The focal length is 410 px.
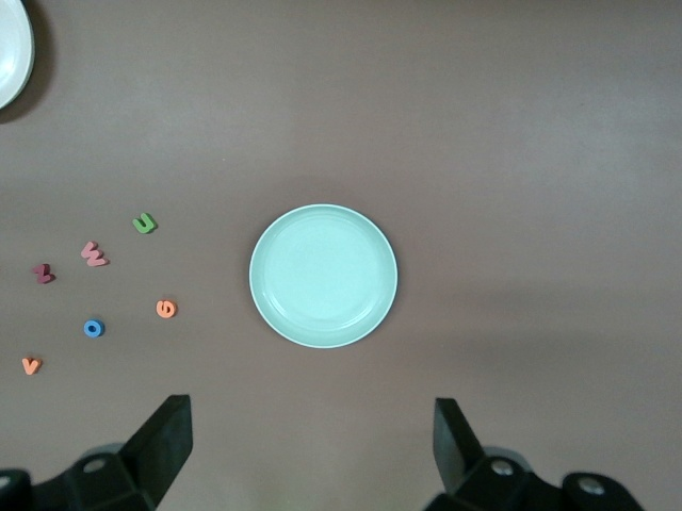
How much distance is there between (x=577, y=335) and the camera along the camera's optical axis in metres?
0.587

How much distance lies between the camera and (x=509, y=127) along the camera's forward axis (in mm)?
541

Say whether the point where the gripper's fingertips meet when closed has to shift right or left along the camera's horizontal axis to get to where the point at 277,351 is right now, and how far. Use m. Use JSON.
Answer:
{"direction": "left", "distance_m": 0.085}

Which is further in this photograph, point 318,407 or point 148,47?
point 318,407

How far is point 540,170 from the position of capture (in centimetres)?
55.0

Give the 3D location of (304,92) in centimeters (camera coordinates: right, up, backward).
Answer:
(-5.2, 21.6, -53.8)

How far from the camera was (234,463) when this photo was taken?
63.0 cm

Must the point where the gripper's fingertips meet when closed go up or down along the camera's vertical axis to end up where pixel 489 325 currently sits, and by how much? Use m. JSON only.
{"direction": "down", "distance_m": 0.037}

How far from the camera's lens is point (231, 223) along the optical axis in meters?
0.568

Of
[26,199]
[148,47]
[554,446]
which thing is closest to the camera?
[148,47]

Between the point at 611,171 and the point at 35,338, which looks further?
the point at 35,338

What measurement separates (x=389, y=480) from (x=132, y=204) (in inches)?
21.86

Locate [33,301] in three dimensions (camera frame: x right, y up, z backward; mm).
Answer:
(-449, -65, -591)

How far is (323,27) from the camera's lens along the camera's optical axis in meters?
0.524

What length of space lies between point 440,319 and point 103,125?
20.96 inches

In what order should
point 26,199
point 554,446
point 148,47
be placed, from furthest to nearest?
point 554,446 > point 26,199 > point 148,47

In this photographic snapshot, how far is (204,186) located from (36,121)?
0.239 metres

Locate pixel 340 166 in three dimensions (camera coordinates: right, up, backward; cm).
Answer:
(-0.4, 12.1, -55.3)

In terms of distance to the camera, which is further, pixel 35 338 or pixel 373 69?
pixel 35 338

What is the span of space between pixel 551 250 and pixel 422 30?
340 millimetres

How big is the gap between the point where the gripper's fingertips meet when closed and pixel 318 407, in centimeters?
47.8

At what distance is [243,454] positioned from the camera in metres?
0.627

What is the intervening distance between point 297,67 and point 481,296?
396 millimetres

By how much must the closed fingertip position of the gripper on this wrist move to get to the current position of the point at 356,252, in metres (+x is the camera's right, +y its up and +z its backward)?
(0.028, 0.066, -0.404)

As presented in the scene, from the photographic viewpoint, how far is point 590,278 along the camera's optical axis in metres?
0.573

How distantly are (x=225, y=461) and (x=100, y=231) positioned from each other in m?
0.389

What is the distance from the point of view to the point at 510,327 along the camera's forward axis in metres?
0.586
